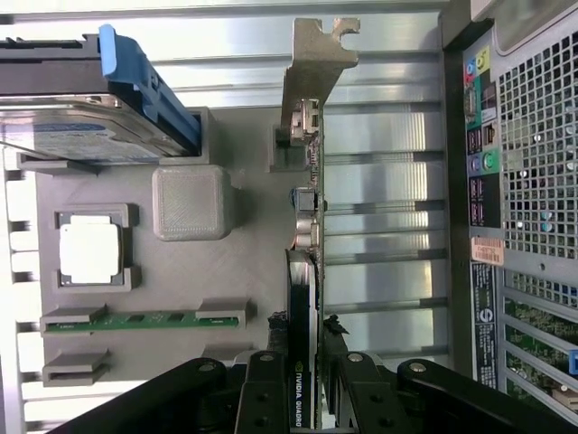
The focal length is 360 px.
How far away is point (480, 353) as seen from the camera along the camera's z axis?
27.4cm

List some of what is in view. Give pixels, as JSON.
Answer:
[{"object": "silver bracket", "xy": [317, 63]}]

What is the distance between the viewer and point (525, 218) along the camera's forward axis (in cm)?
21.1

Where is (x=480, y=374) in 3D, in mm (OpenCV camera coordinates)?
(151, 120, 275)

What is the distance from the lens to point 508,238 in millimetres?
229

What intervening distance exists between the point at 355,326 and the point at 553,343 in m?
0.13

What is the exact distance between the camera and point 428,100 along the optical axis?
0.28m

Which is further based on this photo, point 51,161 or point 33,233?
point 33,233

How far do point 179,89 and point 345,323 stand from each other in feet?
0.75

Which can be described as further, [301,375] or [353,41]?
[353,41]

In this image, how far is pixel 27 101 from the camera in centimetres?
12.7

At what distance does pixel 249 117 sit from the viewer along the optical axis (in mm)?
277

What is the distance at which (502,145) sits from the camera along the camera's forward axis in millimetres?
228

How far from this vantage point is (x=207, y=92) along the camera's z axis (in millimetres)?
280

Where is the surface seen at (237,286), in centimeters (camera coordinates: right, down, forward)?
(-4.0, 5.1, 27.9)

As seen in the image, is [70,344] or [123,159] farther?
[70,344]

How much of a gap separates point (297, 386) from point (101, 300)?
0.20 meters

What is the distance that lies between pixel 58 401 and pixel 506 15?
42.8 cm
